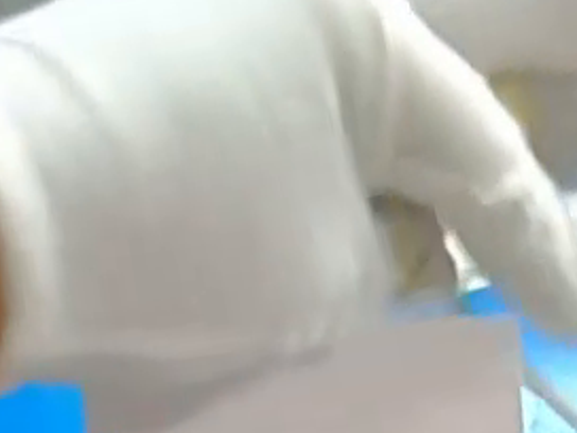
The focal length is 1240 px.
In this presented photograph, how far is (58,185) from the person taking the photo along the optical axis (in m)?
0.161

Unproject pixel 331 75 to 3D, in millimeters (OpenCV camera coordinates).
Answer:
(6, -20, 182)

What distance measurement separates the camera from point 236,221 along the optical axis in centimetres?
17.1

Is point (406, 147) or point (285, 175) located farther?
point (406, 147)

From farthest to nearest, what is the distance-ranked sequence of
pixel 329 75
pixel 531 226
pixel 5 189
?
pixel 531 226
pixel 329 75
pixel 5 189

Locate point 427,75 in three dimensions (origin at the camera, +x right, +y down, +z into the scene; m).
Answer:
(0.021, -0.022, 0.194)

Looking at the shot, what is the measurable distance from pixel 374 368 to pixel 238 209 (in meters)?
0.065

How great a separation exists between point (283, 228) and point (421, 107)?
0.110 ft

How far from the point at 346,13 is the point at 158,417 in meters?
0.086

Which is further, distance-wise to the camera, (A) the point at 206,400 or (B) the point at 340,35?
(A) the point at 206,400

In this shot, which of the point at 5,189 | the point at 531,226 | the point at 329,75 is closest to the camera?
the point at 5,189

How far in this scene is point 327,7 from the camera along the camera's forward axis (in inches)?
7.21

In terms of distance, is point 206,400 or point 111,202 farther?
point 206,400

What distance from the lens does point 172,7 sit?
17.7cm

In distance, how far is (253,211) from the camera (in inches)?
6.75

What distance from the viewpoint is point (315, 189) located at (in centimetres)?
18.1

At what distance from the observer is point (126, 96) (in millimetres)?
168

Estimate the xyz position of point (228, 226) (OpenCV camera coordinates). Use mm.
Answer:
(-8, 1, 171)

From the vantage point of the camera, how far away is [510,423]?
0.227 metres

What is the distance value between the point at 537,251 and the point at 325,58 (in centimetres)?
6.1

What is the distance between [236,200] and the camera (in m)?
0.171

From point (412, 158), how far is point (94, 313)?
0.061 metres

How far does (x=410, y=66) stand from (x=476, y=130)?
1.9 centimetres
